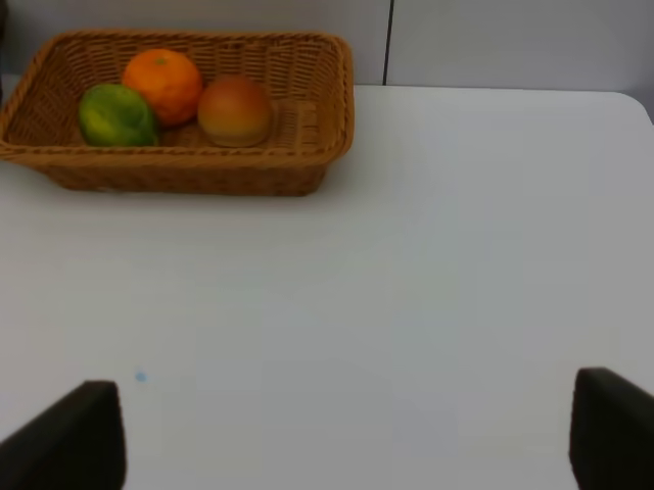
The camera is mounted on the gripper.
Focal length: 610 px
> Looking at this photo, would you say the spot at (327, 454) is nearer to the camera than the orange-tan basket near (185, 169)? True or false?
true
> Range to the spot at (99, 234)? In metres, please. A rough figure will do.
0.52m
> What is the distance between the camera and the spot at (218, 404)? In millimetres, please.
415mm
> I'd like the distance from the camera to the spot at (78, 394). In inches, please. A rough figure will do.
4in
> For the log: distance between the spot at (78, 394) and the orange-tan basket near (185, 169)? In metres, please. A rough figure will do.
0.41m
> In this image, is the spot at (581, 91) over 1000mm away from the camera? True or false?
false
